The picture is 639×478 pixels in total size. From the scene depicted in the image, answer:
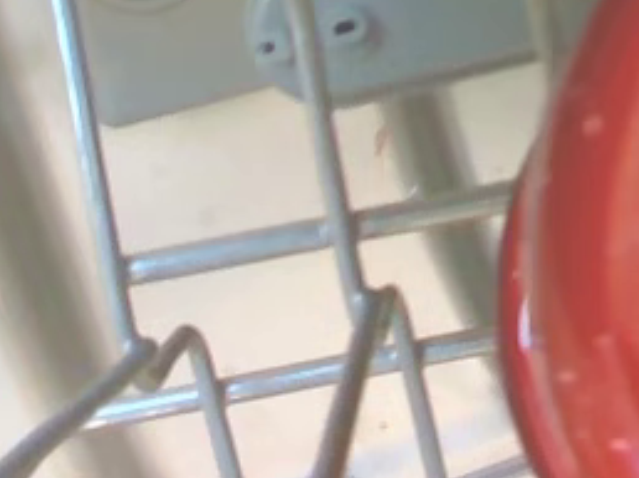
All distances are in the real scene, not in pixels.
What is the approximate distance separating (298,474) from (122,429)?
56 millimetres

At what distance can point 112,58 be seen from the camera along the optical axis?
423 mm

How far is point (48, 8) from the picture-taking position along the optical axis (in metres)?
0.43

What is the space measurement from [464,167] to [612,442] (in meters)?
0.37

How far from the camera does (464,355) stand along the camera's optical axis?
244 mm

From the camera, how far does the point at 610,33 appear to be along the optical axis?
0.367ft

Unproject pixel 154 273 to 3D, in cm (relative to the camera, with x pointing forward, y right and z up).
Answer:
(21.8, -2.3, -0.5)

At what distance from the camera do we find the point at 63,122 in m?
0.43

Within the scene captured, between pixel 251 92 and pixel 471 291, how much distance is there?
0.335 ft

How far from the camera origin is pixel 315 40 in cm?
21.8

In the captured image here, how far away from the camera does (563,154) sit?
11.1cm

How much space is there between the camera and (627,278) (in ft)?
0.35

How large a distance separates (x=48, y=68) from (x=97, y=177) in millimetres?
217

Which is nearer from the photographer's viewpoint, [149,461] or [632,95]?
[632,95]

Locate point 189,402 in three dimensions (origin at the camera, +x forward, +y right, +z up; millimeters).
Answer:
(249, -21, -27)

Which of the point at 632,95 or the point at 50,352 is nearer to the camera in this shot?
the point at 632,95

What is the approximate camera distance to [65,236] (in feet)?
1.44

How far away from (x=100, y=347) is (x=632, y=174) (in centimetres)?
35.0

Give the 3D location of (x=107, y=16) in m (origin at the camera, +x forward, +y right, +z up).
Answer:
(0.420, -0.058, 0.062)

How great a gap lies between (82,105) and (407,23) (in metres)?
0.06

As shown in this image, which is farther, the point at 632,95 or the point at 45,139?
the point at 45,139
